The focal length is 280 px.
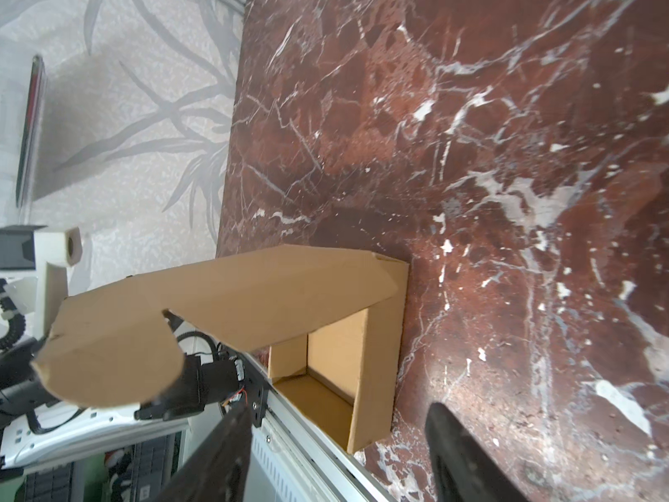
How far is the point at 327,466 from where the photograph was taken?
327 millimetres

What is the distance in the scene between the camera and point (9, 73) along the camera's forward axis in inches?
17.84

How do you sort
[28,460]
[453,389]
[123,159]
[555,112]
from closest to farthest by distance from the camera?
[555,112]
[453,389]
[28,460]
[123,159]

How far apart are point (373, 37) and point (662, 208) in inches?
11.97

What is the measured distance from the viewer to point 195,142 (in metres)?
0.712

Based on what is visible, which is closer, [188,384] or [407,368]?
[407,368]

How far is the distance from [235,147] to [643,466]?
2.340ft

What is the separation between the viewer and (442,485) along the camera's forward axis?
0.081m

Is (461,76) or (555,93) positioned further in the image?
(461,76)

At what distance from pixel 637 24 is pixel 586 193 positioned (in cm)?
9.0

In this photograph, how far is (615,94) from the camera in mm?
167

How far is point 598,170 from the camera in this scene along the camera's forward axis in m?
0.170

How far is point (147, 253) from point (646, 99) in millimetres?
818

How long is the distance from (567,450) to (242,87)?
0.747 metres

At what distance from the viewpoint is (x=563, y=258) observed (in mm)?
179

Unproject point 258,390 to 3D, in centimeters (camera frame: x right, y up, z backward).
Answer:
(-12.2, -20.9, -45.2)

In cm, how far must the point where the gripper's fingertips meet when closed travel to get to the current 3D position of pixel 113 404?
10.2

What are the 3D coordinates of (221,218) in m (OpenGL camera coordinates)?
(-0.271, 0.073, -0.681)

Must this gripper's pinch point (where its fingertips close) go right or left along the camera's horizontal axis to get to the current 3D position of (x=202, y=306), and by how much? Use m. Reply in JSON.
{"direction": "left", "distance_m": 0.070}

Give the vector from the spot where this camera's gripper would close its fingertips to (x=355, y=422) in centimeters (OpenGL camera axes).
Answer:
(1.8, -7.9, -13.5)

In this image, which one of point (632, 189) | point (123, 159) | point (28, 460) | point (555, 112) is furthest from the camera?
point (123, 159)

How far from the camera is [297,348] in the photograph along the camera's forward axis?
363 millimetres

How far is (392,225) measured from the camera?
28.5 cm

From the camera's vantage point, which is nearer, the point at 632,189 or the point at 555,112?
the point at 632,189

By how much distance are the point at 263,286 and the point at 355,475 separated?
0.793 feet

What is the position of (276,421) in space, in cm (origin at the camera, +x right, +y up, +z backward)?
(-8.7, -23.8, -42.1)

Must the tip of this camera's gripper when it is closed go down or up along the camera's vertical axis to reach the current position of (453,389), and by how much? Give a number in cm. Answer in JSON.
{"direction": "down", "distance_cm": 5.2}
